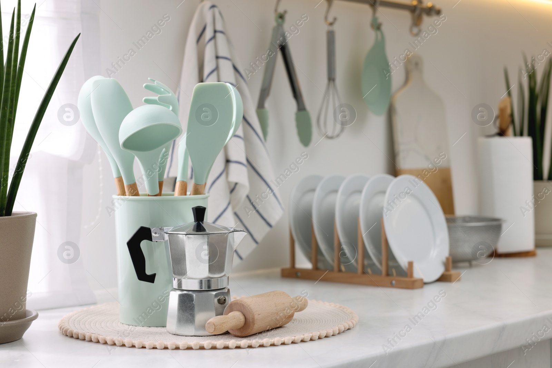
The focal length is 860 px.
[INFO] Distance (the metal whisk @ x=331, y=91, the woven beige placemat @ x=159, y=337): 0.86 metres
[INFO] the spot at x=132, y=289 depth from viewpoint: 1.08 metres
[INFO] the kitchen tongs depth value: 1.65 metres
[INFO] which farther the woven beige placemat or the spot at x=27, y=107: the spot at x=27, y=107
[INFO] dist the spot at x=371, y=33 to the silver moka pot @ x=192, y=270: 0.99 metres
